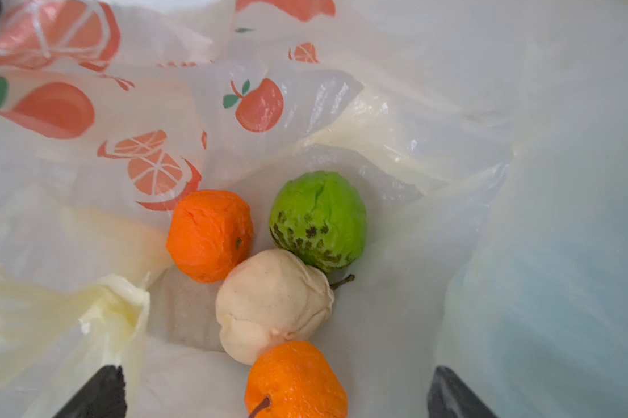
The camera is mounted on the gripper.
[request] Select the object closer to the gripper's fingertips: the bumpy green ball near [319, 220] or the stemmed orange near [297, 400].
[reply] The stemmed orange
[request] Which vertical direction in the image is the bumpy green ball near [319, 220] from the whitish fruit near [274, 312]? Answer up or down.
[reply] Up
